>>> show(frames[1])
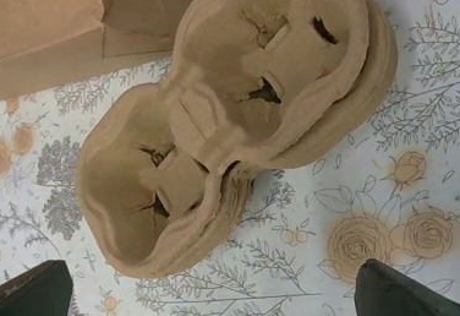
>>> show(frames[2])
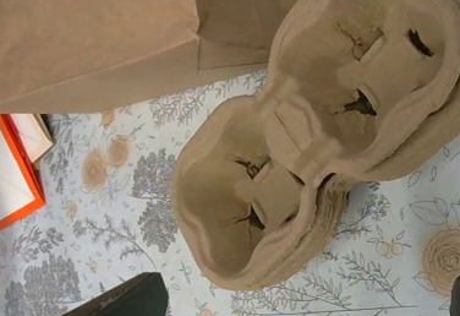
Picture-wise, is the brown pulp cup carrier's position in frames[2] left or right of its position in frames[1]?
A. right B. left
A
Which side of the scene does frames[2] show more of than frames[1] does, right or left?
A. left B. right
A
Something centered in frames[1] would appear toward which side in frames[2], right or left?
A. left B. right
B
